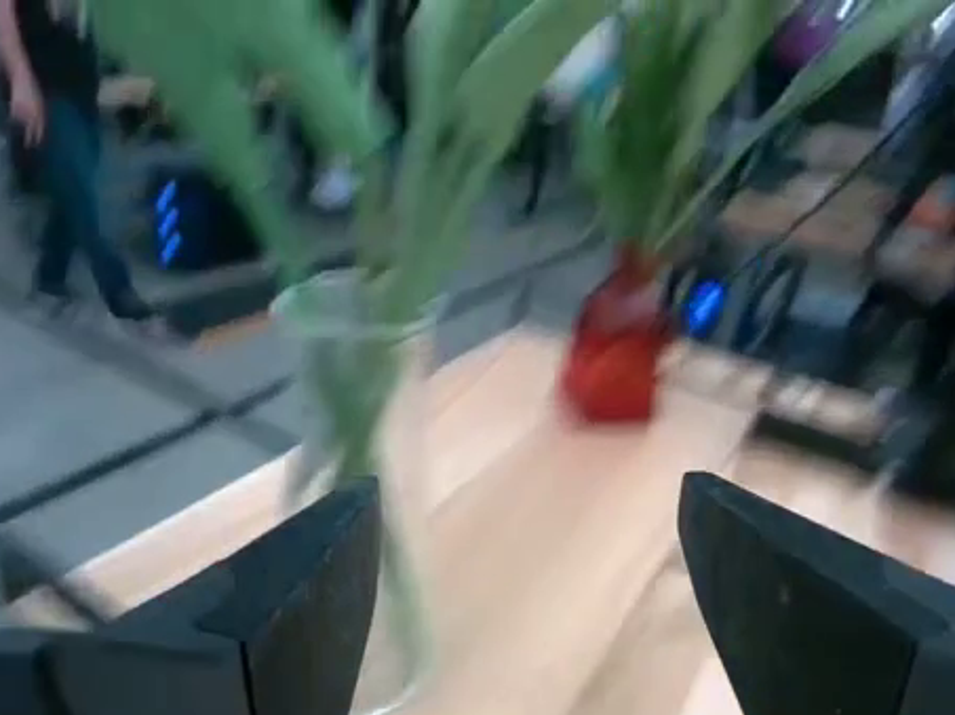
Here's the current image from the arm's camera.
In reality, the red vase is 0.057 meters wide.
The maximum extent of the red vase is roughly 0.108 meters.
